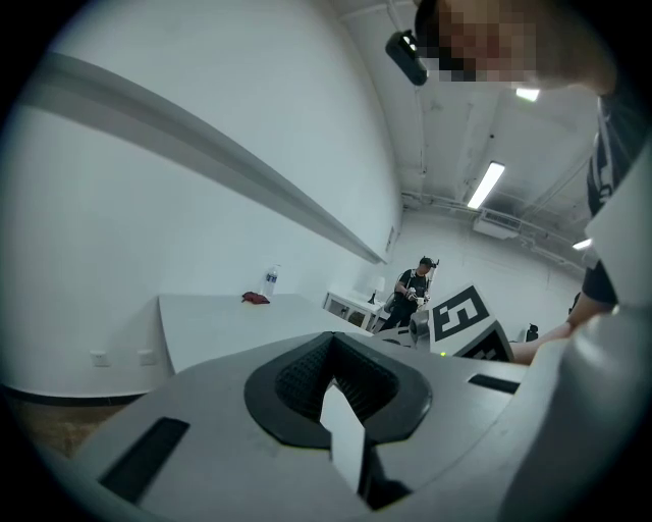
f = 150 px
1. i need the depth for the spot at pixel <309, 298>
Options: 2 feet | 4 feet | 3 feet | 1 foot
4 feet
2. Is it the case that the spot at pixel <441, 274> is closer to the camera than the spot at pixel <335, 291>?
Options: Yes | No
No
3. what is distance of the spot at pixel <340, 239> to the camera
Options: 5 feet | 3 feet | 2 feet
5 feet
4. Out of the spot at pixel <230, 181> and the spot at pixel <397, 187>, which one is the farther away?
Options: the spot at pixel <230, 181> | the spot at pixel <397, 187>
the spot at pixel <397, 187>
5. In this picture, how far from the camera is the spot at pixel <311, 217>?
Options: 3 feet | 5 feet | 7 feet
3 feet
